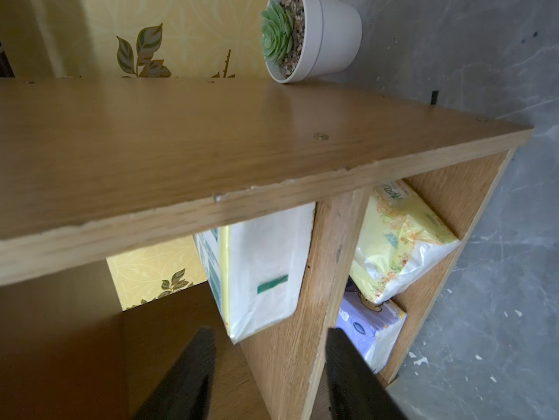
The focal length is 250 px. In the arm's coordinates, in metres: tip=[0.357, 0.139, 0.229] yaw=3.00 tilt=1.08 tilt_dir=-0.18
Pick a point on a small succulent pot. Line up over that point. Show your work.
Small succulent pot: pixel (321, 48)
Going straight down, the gripper lands at: (531, 209)
Gap right in the image ≈ -0.181 m
Gap up in the image ≈ 0.110 m
Image right, in the arm's axes = (cos(yaw), sin(yaw)) = (cos(3.00), sin(3.00)) = (-0.990, 0.141)
Image up, in the arm's axes = (-sin(yaw), cos(yaw)) = (-0.141, -0.990)
Move = gap right × image right + gap up × image up = -0.181 × (-0.990, 0.141) + 0.110 × (-0.141, -0.990) = (0.164, -0.134) m
New position = tip + move = (0.357, 0.139) + (0.164, -0.134) = (0.521, 0.005) m
Length of the move = √(0.164² + (-0.134)²) = 0.212 m
Lined up already (within 0.02 m)? 0.212 ≥ 0.02, so no
